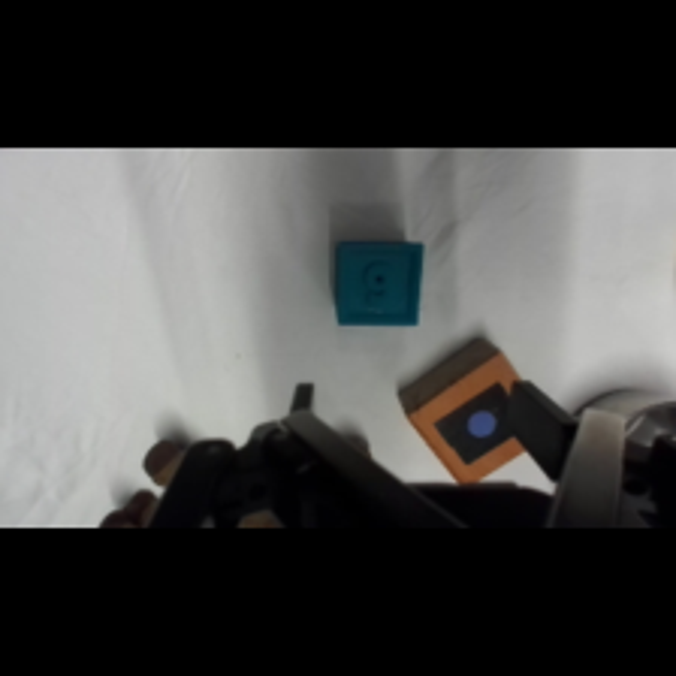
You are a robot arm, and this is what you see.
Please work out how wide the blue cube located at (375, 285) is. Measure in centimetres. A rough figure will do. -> I'd put it at 6 cm.
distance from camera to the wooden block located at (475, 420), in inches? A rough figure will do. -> Depth: 11 in.
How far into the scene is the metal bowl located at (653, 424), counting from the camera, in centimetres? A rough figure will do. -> The camera is 32 cm from the metal bowl located at (653, 424).
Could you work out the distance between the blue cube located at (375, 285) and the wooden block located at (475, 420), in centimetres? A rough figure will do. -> Estimated: 14 cm.
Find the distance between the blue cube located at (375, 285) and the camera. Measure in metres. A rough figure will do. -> It's about 0.25 m away.
